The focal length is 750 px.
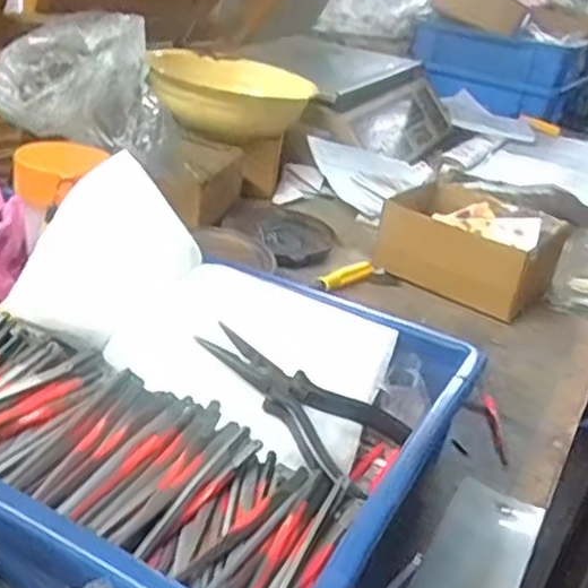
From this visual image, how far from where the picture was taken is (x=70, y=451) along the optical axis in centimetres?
38.4

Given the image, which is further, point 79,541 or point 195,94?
point 195,94

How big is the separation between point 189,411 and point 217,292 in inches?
4.89

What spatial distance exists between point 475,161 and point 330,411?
0.66 m

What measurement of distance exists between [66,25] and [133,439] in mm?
508

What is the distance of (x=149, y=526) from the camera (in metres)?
0.36

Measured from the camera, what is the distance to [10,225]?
545 mm

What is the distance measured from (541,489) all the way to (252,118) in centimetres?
49.0

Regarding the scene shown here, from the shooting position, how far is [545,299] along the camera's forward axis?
2.355 feet

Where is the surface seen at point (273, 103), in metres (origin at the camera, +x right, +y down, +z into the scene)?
(-0.022, -0.199, 0.798)

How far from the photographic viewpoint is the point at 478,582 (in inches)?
16.00

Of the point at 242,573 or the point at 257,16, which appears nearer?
the point at 242,573

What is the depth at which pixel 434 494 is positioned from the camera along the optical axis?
0.48 m

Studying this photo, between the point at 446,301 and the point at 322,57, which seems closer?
the point at 446,301

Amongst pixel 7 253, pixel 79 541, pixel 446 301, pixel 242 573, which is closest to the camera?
pixel 79 541

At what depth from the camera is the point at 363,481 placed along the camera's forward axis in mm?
473

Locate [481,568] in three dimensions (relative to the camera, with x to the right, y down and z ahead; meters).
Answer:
(0.104, 0.152, 0.416)

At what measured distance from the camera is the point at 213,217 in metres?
0.73

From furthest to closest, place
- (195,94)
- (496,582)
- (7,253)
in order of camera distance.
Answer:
(195,94) → (7,253) → (496,582)

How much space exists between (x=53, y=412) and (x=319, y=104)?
0.62m

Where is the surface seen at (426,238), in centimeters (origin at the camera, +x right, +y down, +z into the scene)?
(12.1, -5.1, 69.3)

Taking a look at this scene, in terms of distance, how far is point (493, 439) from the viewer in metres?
0.53

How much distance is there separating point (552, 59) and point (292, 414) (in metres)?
0.96
